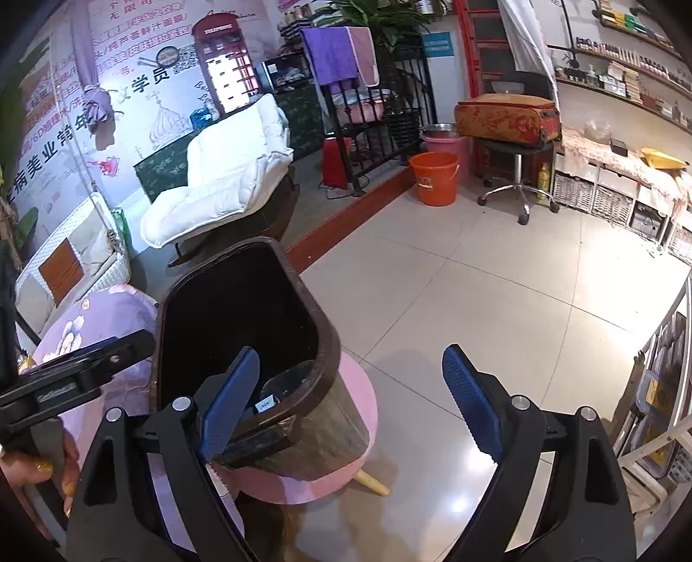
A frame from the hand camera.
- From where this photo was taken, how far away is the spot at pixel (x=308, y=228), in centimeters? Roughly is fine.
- 133 cm
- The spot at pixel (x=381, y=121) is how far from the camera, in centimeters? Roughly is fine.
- 141 cm
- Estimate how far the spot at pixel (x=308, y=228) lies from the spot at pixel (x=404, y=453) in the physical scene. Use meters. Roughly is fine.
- 1.09 m
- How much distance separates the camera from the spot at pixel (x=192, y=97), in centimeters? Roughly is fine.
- 179 cm
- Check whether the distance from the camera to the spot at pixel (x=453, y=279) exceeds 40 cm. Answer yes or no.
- yes
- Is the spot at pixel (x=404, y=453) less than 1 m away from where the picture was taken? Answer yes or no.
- yes
